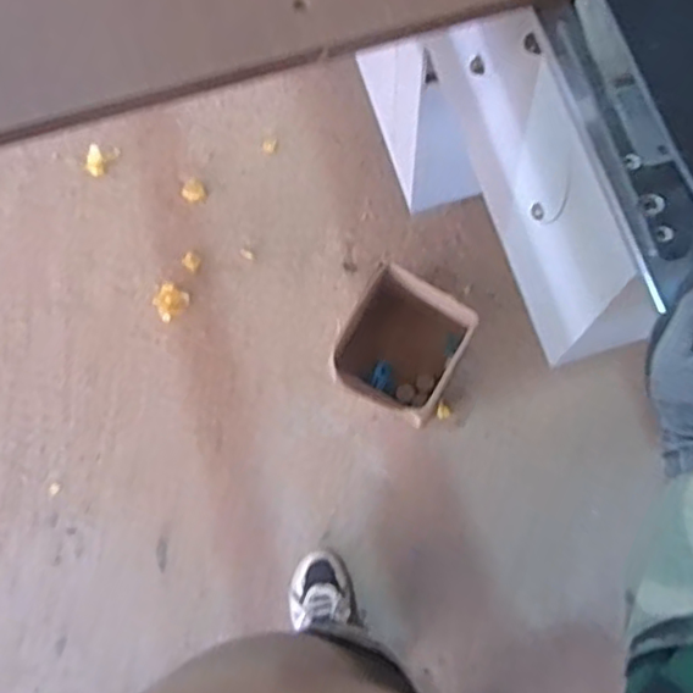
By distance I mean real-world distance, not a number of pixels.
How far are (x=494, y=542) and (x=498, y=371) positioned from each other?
11.86 inches

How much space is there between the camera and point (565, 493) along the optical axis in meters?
1.274

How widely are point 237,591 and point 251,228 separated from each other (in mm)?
648

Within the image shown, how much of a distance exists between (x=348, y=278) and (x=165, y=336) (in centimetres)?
34.7

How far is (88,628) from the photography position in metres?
1.313

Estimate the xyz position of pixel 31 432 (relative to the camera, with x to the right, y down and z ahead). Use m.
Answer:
(-0.550, 0.152, 1.385)

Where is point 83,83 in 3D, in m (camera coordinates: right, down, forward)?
(-0.154, -0.156, 0.461)

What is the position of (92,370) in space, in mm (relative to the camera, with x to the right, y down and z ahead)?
(-450, 43, 1399)

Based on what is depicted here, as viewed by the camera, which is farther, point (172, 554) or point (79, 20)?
point (172, 554)

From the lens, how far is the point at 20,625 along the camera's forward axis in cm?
132.5

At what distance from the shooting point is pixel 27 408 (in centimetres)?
138.8

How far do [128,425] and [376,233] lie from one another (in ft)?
1.858

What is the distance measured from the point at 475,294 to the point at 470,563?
47.0 centimetres

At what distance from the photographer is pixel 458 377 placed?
53.79 inches

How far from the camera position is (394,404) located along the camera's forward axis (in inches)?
47.44

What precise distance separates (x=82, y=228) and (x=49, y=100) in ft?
3.430

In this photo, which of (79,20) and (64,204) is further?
(64,204)

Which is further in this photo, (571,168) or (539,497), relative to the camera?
(539,497)

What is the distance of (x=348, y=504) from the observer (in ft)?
4.370

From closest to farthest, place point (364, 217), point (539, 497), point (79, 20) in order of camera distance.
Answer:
1. point (79, 20)
2. point (539, 497)
3. point (364, 217)

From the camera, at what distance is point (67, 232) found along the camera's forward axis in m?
1.456

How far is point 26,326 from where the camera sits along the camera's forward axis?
4.653ft

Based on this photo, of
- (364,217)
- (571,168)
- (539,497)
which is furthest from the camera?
(364,217)
